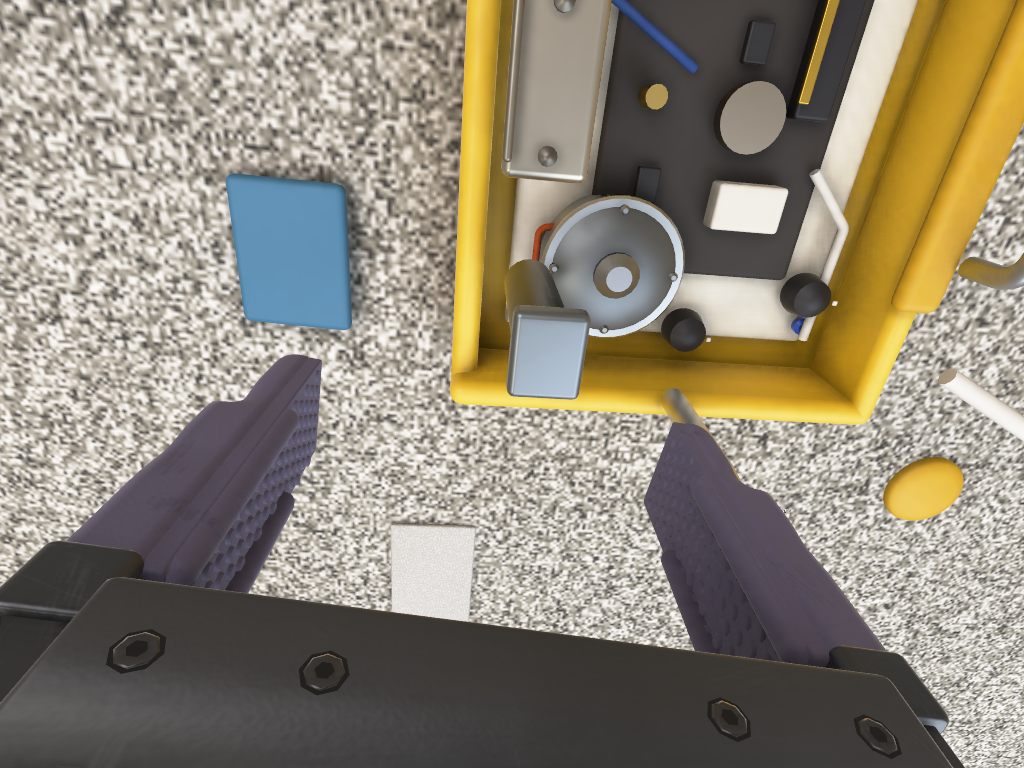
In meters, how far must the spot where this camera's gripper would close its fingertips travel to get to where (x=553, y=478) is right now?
0.49

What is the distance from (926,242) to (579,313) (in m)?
0.30

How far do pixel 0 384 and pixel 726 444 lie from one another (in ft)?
2.46

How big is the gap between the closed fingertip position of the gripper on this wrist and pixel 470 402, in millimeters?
300

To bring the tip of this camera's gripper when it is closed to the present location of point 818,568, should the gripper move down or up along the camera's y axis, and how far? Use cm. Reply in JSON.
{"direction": "down", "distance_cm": 2.1}

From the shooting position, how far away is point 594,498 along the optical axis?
643mm

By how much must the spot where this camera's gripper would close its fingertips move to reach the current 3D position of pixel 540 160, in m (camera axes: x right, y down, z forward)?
(0.022, -0.151, 0.183)

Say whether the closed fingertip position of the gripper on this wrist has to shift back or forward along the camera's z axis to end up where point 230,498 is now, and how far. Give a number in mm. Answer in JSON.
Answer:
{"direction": "back", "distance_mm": 63}

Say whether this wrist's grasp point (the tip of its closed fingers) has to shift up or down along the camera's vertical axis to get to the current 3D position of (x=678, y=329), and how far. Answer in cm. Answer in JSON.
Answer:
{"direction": "up", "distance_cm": 6.2}

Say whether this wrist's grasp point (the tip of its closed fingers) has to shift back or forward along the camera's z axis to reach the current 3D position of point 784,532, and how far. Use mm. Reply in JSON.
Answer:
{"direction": "back", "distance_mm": 40}

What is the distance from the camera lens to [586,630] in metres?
0.75

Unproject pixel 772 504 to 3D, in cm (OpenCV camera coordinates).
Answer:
(5.7, 2.7, 12.1)

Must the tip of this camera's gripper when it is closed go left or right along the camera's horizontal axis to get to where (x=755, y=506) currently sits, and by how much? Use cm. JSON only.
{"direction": "right", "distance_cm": 5.7}

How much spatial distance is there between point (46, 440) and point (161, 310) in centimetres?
20.9

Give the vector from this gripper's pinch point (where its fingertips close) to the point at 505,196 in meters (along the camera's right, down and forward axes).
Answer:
(0.000, -0.171, 0.306)

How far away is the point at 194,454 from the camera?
0.10m

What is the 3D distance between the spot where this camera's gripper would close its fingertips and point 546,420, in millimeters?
441

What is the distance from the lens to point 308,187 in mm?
452

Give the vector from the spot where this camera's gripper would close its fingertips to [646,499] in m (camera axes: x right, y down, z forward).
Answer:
(0.044, 0.020, 0.008)

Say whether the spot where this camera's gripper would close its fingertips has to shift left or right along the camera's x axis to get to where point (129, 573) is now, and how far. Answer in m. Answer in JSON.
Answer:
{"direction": "left", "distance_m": 0.045}
